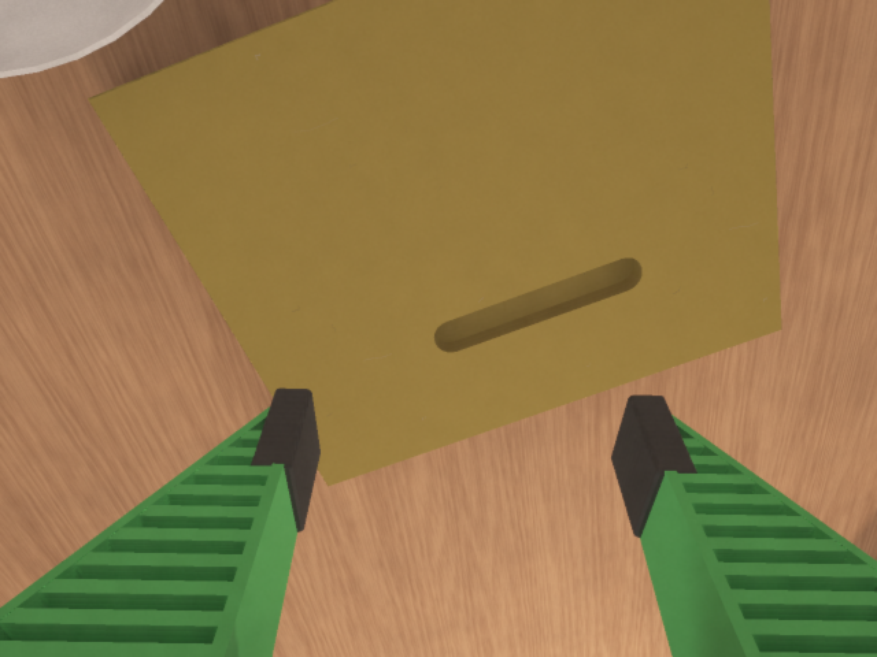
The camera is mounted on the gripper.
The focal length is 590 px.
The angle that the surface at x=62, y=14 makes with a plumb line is 35 deg.
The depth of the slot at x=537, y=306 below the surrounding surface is 0.8 cm.
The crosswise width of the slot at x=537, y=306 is 1.5 cm.
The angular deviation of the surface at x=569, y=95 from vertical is 90 deg.
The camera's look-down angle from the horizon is 60 deg.
